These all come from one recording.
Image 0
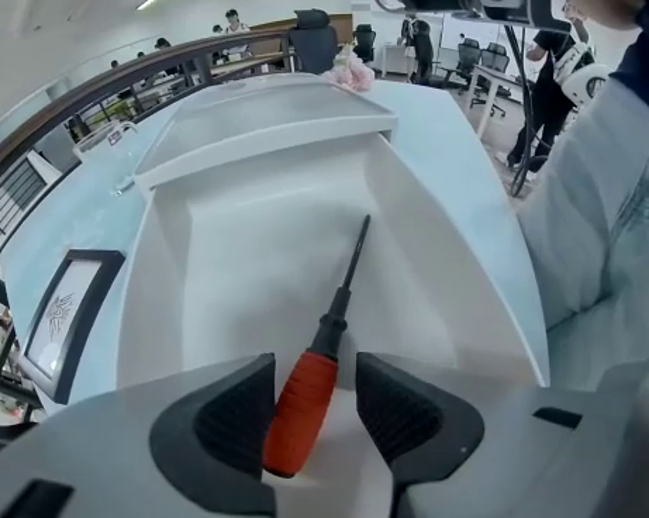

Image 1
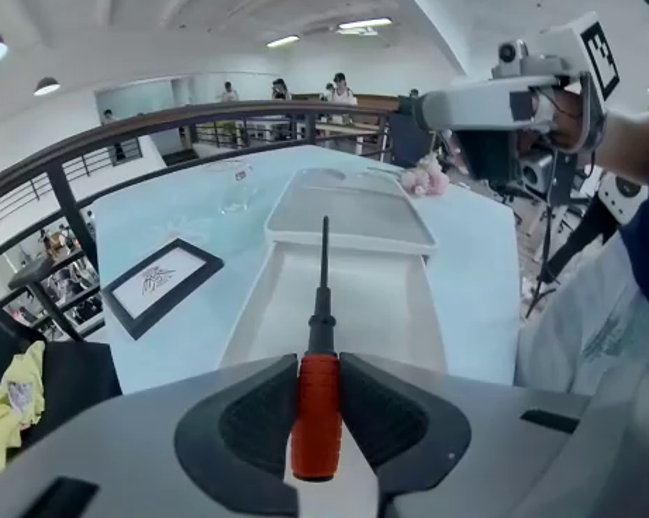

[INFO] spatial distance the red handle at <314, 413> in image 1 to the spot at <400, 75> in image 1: 6.081 meters
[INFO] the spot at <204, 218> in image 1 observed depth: 0.403 meters
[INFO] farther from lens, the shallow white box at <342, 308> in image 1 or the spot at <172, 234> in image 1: the spot at <172, 234> in image 1
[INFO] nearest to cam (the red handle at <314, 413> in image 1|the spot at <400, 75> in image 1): the red handle at <314, 413> in image 1
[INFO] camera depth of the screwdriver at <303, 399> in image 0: 0.088 meters
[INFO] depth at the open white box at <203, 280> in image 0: 0.142 meters
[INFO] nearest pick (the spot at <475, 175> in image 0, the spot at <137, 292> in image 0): the spot at <137, 292> in image 0
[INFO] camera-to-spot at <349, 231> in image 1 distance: 0.232 meters
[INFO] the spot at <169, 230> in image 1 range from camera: 0.362 meters
